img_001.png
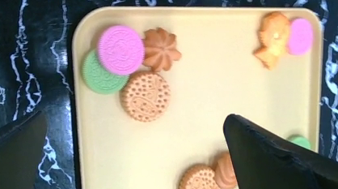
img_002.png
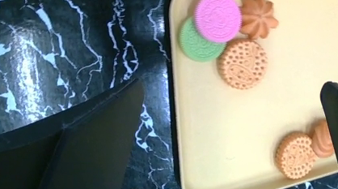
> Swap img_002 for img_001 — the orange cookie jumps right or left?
left
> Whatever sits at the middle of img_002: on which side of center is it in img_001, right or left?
left
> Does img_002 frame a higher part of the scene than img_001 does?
no
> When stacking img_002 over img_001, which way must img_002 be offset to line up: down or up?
down
